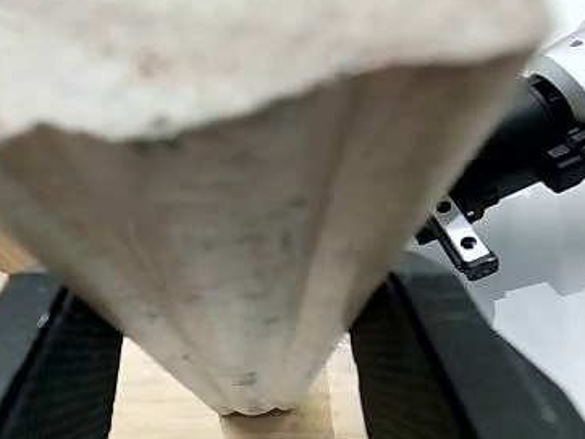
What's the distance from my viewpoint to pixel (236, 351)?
8.8 cm

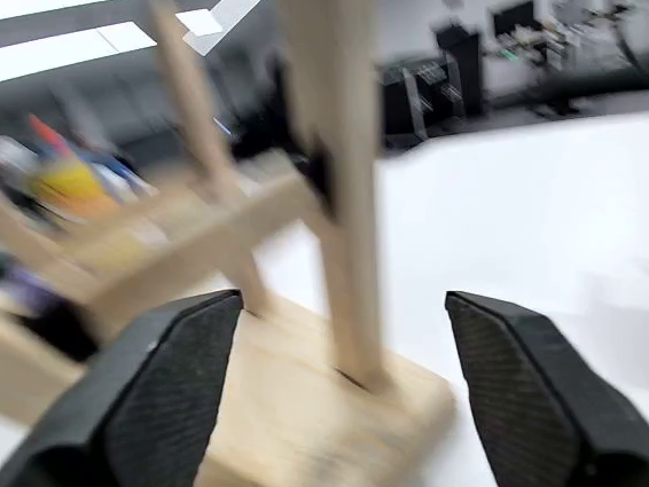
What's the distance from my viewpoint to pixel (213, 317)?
8.4 cm

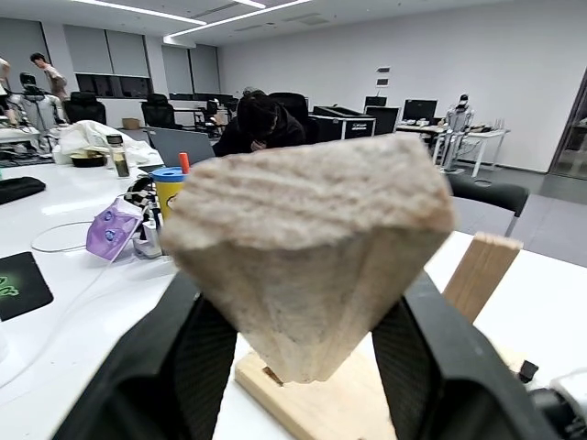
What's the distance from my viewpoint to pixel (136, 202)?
64.3 cm

